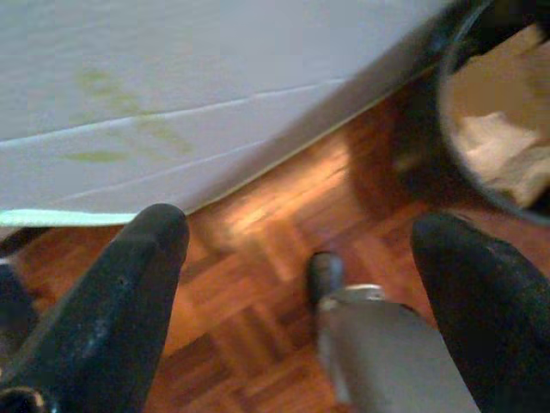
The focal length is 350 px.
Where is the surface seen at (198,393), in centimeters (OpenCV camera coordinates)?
(-14.2, 34.6, 64.1)

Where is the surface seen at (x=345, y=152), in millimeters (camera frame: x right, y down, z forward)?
(126, -99, 626)

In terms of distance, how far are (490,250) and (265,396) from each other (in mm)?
661

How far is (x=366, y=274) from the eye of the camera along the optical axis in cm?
63.1

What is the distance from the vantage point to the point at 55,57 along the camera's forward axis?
133 millimetres

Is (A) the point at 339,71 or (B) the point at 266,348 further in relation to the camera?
(B) the point at 266,348

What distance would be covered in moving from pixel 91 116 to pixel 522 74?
51.4cm

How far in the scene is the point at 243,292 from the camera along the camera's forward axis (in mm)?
635

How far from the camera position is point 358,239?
0.631 meters

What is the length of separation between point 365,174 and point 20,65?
0.560m

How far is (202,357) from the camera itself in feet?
2.096

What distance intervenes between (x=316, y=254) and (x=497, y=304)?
574 mm

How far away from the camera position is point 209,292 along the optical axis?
2.091 ft

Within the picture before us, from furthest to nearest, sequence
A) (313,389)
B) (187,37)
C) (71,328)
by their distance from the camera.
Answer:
(313,389) → (187,37) → (71,328)

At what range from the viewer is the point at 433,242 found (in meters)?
0.089

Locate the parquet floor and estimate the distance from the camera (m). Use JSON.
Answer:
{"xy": [257, 250], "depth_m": 0.637}

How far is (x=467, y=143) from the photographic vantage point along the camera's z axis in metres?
0.448

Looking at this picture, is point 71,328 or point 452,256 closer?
point 71,328
